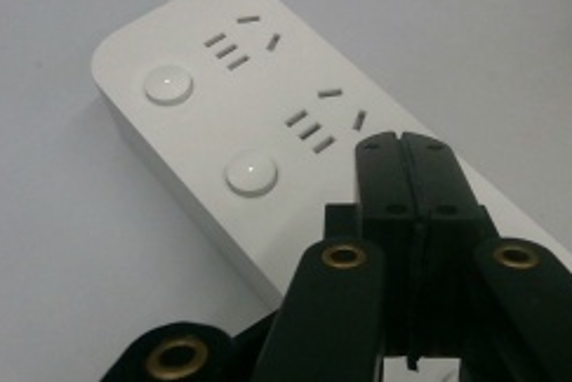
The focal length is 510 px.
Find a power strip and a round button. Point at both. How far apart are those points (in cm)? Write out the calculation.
Power strip: pixel (245, 109), depth: about 16.2 cm
Round button: pixel (170, 81), depth: about 16.3 cm
Difference in the image plane: about 2.6 cm
Depth difference = 16.3 - 16.2 = 0.1 cm
Distance = sqrt(difference in the image plane^2 + depth difference^2) = sqrt(2.6^2 + 0.1^2) = 2.6 cm
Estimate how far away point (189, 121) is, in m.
0.159
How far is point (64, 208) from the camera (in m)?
0.176
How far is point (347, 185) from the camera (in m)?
0.153
